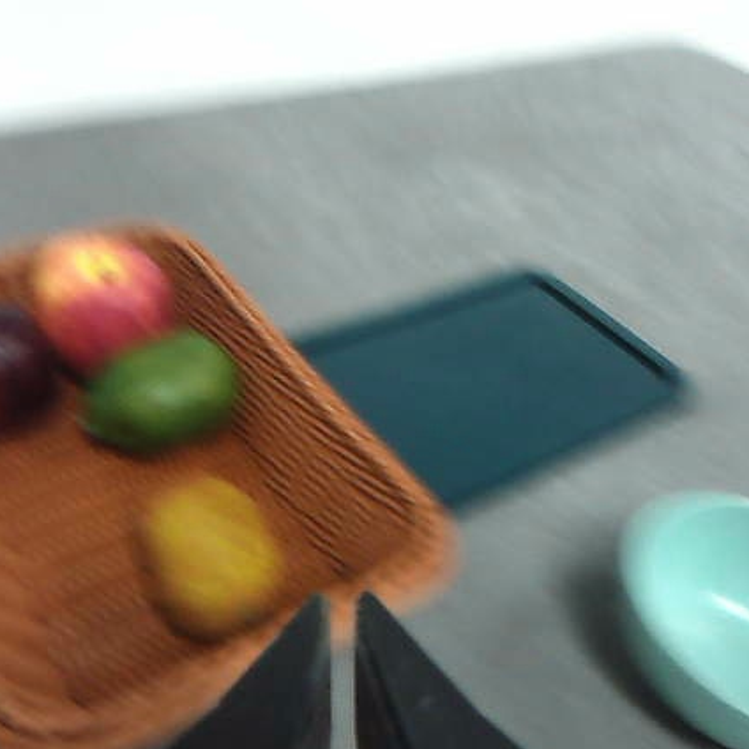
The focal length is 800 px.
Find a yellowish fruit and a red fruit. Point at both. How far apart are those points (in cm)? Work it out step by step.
Yellowish fruit: at (211, 553), depth ~ 32.8 cm
Red fruit: at (98, 294), depth ~ 41.4 cm
Offset in the image plane ~ 14.0 cm
Depth offset = 41.4 - 32.8 = 8.6 cm
Distance = sqrt(offset in the image plane**2 + depth offset**2) = sqrt(14.0**2 + 8.6**2) = 16.4 cm
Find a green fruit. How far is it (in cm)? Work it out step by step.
Location: (161, 393)
Opposite edges: (88, 432), (232, 360)
Size in the image = sqrt((232 - 88)**2 + (432 - 360)**2) = 161 px
True size ~ 8.0 cm
Distance = focal length * true size / size in the image = 800 * 8.0 / 161 = 39.8 cm
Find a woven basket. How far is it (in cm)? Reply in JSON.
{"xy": [348, 463], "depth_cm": 37.4}
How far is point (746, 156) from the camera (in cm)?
83.7
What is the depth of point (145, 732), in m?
0.269
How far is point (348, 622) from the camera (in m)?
0.303
